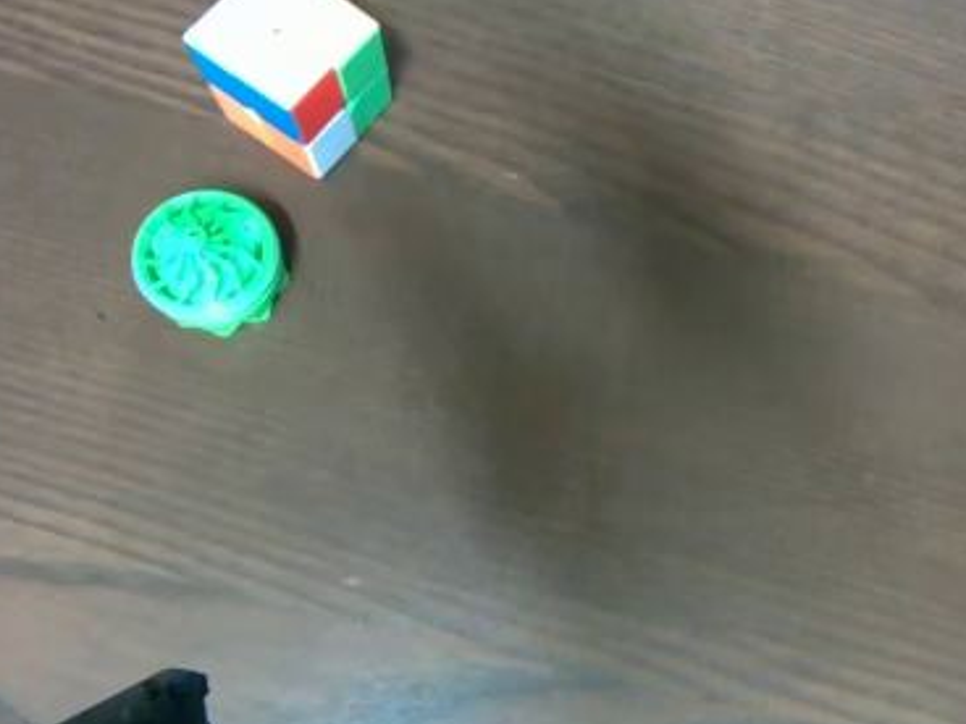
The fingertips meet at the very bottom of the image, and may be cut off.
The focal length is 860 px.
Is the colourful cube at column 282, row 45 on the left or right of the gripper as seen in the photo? left
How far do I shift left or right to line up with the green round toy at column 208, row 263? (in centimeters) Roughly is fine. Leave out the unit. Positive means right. -15
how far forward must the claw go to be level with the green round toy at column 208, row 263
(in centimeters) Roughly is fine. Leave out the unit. 23
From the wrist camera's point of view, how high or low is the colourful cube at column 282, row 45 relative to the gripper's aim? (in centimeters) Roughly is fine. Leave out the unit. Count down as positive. -6
